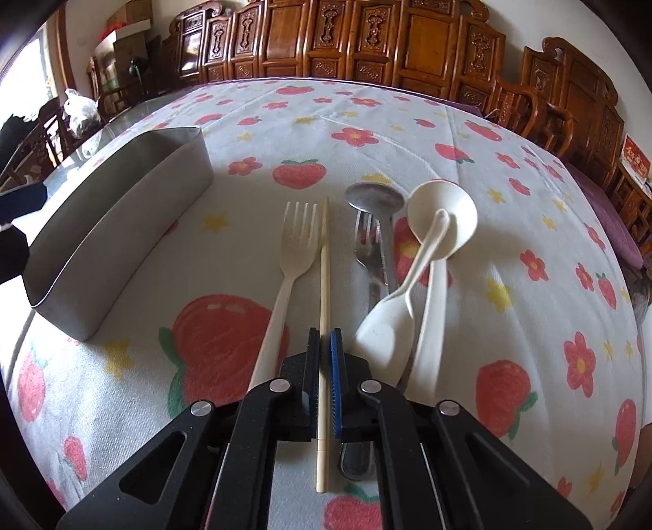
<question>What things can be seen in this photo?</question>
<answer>There are forks, spoons, a wooden stick, a grey tray, a printed tablecloth, carved wooden seating and a black gripper.</answer>
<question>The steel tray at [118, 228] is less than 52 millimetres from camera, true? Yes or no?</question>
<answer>No.</answer>
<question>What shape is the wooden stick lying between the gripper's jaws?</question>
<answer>Long, thin and straight</answer>
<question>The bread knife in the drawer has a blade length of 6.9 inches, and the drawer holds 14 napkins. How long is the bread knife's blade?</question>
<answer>6.9 inches</answer>
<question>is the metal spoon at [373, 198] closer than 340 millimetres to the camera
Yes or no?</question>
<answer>Yes.</answer>
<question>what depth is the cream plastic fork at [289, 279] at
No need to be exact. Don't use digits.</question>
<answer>One hundred fifty-three millimetres.</answer>
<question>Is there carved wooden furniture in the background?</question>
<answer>Yes, carved wooden furniture stands behind the table.</answer>
